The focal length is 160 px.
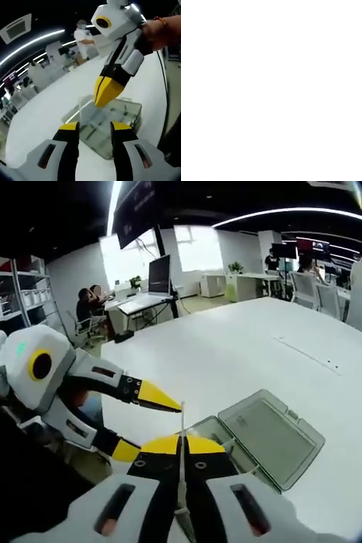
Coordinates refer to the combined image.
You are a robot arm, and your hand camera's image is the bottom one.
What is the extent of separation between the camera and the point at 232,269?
3.909 metres

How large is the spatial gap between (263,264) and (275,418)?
7034mm

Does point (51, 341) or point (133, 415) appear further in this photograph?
point (133, 415)

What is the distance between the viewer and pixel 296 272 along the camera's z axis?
148.4cm

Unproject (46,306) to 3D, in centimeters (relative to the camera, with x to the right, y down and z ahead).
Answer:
(-289.3, -123.2, 239.4)

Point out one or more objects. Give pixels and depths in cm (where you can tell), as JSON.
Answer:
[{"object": "table", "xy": [240, 354], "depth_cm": 44.3}, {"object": "divider", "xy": [182, 421]}]

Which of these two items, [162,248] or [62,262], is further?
[62,262]

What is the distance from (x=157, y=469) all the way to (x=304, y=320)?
34.00 inches

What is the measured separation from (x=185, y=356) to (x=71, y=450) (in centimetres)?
135.5

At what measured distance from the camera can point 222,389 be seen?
0.342 m

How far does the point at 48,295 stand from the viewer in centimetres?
219.0

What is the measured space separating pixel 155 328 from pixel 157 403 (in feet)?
2.091

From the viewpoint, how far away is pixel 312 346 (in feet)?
1.362

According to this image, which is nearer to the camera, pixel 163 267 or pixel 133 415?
pixel 133 415

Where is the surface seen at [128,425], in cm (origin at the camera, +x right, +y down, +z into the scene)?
(-10.7, 12.9, 29.6)

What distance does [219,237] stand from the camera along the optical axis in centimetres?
420.8

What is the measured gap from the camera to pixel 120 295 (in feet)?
8.294

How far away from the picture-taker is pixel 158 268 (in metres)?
0.846
